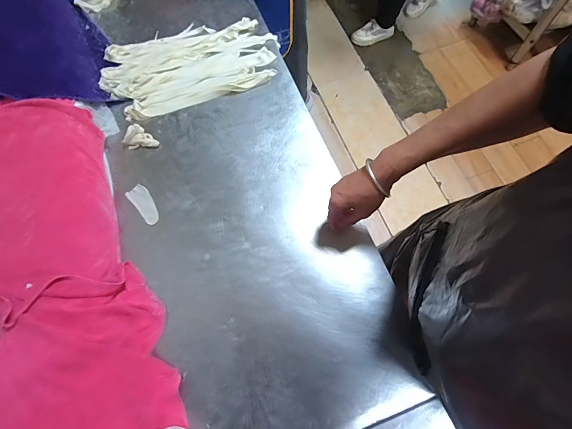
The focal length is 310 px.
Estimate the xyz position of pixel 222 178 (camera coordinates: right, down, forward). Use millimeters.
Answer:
(-127, -70, 620)

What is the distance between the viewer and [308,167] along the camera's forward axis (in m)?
0.620

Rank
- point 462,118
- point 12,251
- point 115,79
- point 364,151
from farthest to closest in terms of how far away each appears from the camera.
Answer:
point 364,151 → point 115,79 → point 12,251 → point 462,118

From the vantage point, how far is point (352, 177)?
1.597 ft

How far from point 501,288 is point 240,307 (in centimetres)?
40.7

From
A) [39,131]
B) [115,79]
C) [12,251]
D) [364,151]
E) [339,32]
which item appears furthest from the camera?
[339,32]

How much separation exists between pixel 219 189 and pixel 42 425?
426mm

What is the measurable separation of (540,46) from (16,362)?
2.413 metres

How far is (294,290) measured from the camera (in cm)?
54.4

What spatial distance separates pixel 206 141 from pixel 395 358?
0.532m

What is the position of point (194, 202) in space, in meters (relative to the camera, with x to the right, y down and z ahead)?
(-0.176, -0.024, 0.606)

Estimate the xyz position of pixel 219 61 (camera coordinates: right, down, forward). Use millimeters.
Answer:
(-152, -350, 715)

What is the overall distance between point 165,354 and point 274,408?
0.195m

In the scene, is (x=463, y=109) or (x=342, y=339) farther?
(x=342, y=339)

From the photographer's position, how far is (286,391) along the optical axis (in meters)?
0.499

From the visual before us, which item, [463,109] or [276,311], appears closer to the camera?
[463,109]

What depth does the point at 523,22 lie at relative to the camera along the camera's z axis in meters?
1.646

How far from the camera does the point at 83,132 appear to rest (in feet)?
2.001

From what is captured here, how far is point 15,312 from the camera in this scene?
45.6 cm

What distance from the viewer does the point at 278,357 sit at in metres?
0.510

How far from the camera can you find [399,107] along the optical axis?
1712 mm

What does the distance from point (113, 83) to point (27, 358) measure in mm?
557

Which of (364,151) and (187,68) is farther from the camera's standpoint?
(364,151)
